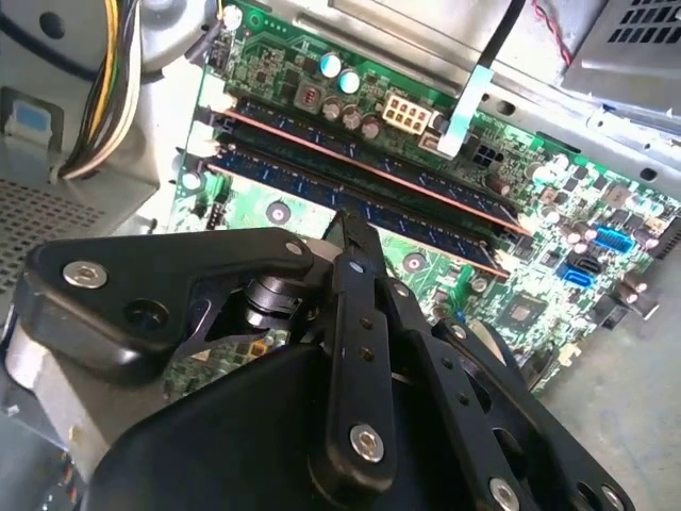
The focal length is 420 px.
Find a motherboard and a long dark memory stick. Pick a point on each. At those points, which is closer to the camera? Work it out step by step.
Motherboard: pixel (518, 236), depth ≈ 19.6 cm
Long dark memory stick: pixel (249, 111), depth ≈ 16.5 cm
Comparison: 16.5 < 19.6
Closer to the camera: long dark memory stick
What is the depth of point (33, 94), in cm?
18.8
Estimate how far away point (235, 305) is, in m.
0.105
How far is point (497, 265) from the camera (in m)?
0.192
